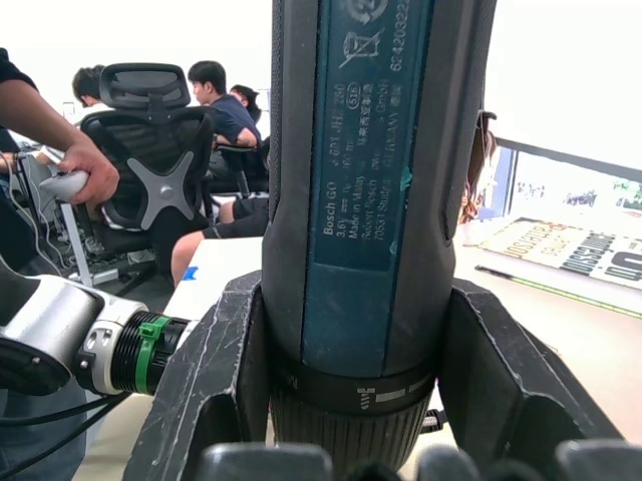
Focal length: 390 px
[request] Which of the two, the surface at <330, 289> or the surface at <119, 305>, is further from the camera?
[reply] surface at <119, 305>
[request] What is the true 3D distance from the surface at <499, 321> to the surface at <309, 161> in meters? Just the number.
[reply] 0.042
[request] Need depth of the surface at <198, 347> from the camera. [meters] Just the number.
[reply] 0.063
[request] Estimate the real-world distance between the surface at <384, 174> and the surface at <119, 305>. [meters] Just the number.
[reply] 0.273
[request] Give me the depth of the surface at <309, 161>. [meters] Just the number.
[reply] 0.062
